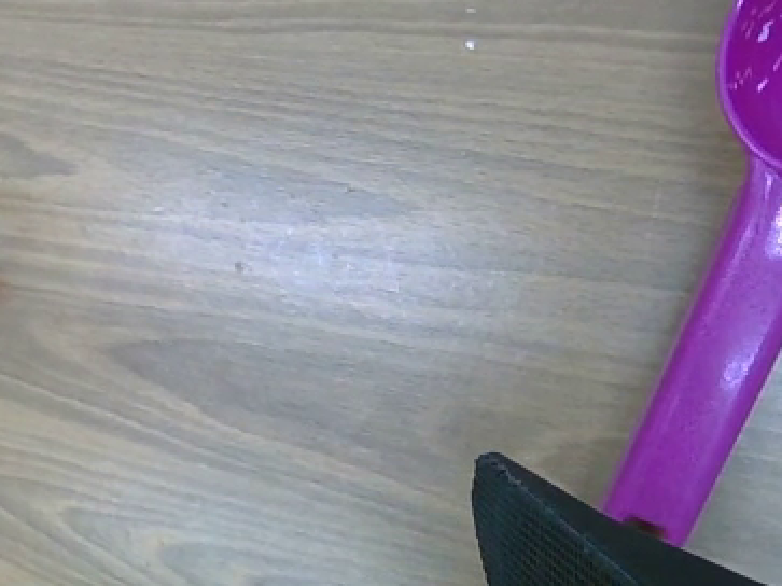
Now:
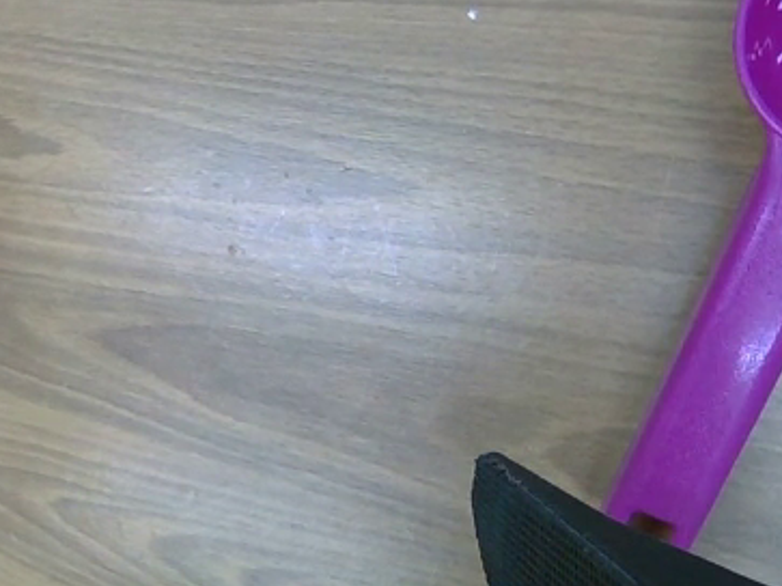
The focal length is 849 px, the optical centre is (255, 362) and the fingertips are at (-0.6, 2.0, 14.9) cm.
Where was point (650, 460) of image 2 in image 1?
[641, 467]
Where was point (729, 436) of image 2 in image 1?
[716, 443]
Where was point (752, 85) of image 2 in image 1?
[734, 112]
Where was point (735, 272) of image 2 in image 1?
[720, 287]
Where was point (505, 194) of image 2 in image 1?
[502, 215]
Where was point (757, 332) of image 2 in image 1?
[741, 344]
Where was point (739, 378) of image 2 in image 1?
[725, 387]
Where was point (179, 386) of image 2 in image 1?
[188, 399]
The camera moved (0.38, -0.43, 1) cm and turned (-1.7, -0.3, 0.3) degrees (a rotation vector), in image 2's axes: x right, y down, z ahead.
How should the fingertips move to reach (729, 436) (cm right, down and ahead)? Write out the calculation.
Same point in image 1: (716, 443)
Lens distortion: small
With the camera's turn undone = (716, 443) rotated by (1.7, 0.3, -0.3) degrees = (721, 415)
Disparity in y = 415 - 436 = -21 px
Pixels from centre = 415 - 362 = 53 px
Depth = (focal length * move down - pixels from centre * move ahead) / disparity = (849 * (-0.43) - 53 * 1) / (-21) = (-365.07 - 53) / (-21) = -418.07 / (-21) = 19.9 cm
Right of the camera = (x - centre x) * depth / focal length = (729 - 255) * 19.9 / 849 = 11.1 cm
Down from the camera = (y - centre y) * depth / focal length = (436 - 362) * 19.9 / 849 = 1.7 cm
From the fingertips = (right, down, depth) - fingertips = (11.1, 1.7, 19.9) - (-0.6, 2.0, 14.9) = (11.7, -0.3, 5.0) cm
Is that point where the fingertips would close? no
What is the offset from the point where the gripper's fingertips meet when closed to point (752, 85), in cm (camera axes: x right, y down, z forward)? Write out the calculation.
Same point in image 1: (734, 112)
Lens distortion: small
With the camera's turn undone = (734, 112) rotated by (1.7, 0.3, -0.3) degrees = (743, 81)
Disparity in x = 743 - 752 = -9 px, too small to triangulate
Estimated depth: about 18.6 cm
Right of the camera: about 11.0 cm
Down from the camera: about -6.2 cm
From the fingertips = (right, down, depth) - fingertips = (11.0, -6.2, 18.6) - (-0.6, 2.0, 14.9) = (11.6, -8.2, 3.7) cm
Is that point where the fingertips would close? no
